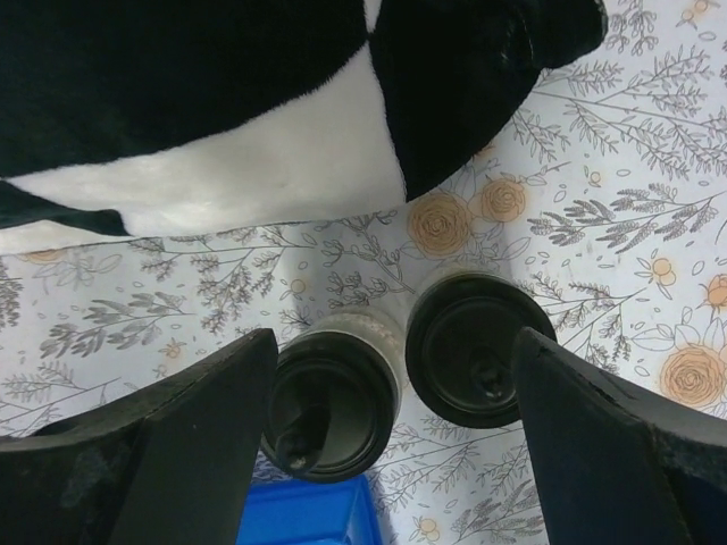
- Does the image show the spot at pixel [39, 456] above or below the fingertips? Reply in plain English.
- In the image, the spot at pixel [39, 456] is below the fingertips.
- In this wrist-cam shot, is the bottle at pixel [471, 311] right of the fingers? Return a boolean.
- True
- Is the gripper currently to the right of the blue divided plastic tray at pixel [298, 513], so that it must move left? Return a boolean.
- True
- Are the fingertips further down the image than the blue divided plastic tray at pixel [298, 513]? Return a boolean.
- False.
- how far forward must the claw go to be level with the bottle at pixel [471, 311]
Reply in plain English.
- The along-axis distance from the fingertips to the bottle at pixel [471, 311] works out to 3.3cm.
